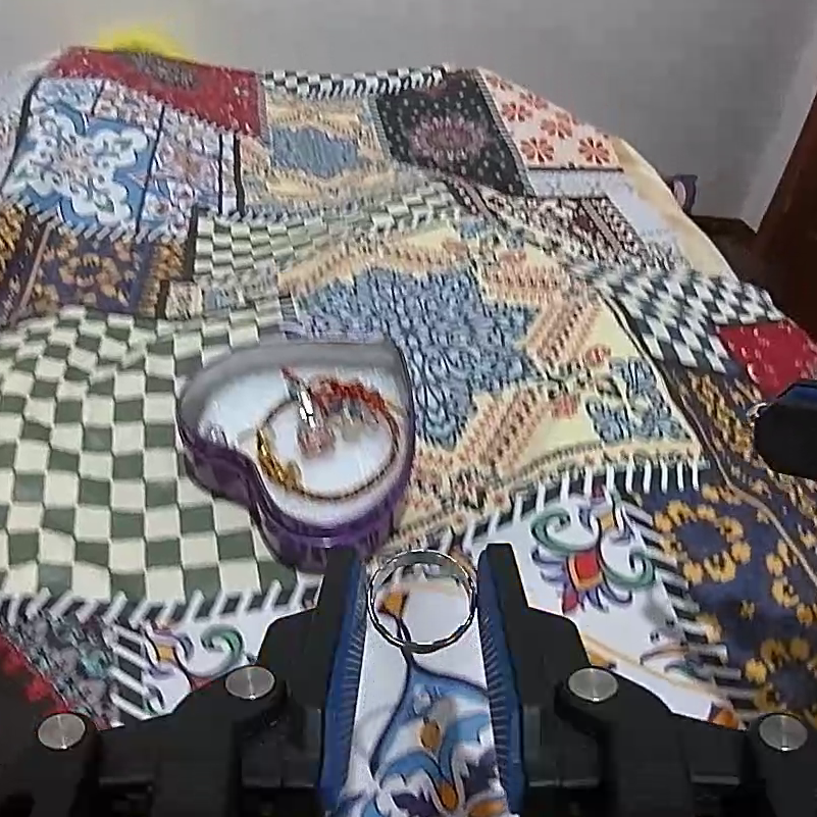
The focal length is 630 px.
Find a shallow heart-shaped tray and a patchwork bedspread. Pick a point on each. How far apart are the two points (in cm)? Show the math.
Shallow heart-shaped tray: pixel (221, 406), depth ≈ 25.8 cm
Patchwork bedspread: pixel (6, 544), depth ≈ 20.3 cm
Difference in the image plane ≈ 9.5 cm
Depth difference = 25.8 - 20.3 = 5.5 cm
Straight-line distance = sqrt(difference in the image plane^2 + depth difference^2) = sqrt(9.5^2 + 5.5^2) = 11.0 cm
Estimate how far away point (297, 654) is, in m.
0.088
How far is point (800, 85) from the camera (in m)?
1.695
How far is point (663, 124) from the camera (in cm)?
169.9
